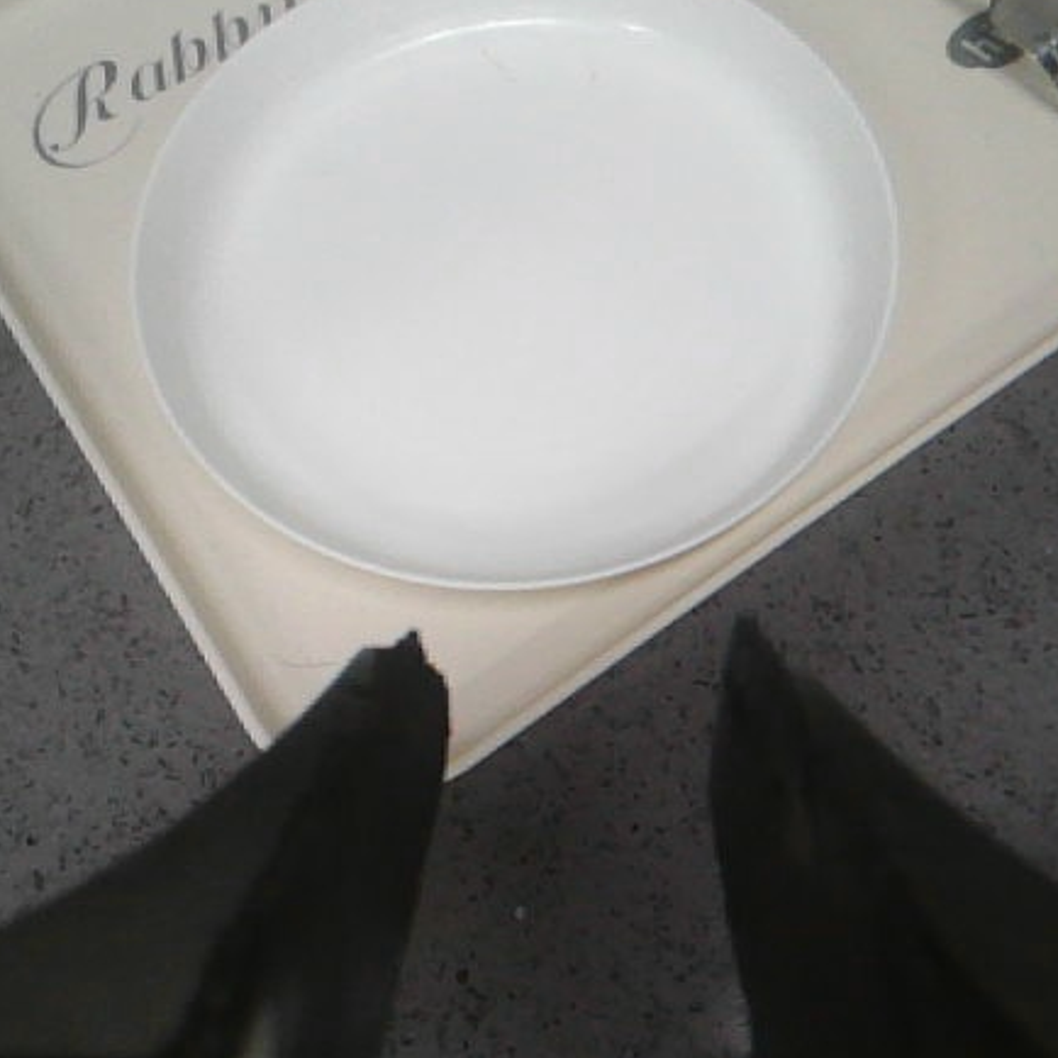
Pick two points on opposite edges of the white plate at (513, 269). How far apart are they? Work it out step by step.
Actual span ≈ 18.4 cm
Opposite edges: (135, 265), (893, 265)
Span in pixels = 893 − 135 = 758 px
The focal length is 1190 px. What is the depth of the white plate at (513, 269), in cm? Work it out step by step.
Depth = focal length × actual span / span in pixels = 1190 × 18.4 / 758 = 28.9 cm
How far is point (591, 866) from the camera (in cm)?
25.1
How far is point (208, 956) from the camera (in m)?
0.068
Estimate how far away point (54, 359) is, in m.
0.299
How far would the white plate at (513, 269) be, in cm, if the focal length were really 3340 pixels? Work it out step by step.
Depth = focal length × actual span / span in pixels = 3340 × 18.4 / 758 = 81.1 cm
